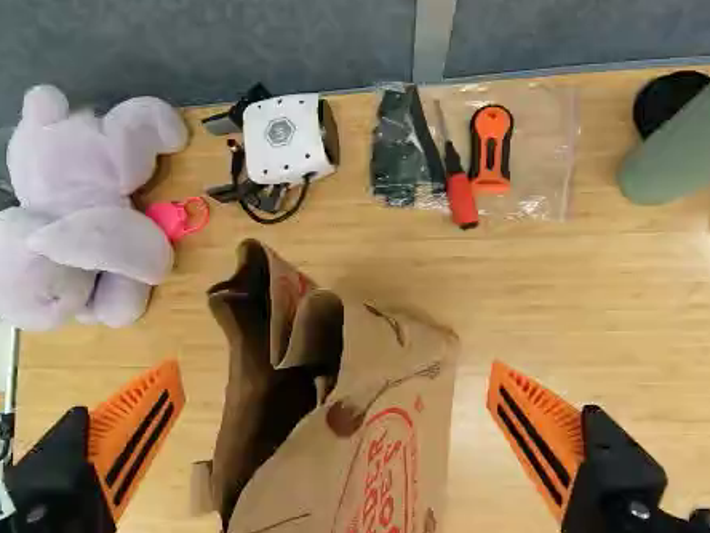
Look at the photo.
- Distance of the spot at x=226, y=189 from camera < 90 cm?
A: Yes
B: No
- A
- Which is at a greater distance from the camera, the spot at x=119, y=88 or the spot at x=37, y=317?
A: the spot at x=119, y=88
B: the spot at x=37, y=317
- A
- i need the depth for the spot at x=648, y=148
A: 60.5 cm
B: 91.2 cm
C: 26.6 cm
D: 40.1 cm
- D
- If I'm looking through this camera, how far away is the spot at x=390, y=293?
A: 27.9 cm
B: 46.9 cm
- B
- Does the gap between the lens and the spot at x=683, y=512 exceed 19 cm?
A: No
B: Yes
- B
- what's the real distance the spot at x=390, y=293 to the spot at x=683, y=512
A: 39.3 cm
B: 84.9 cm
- A
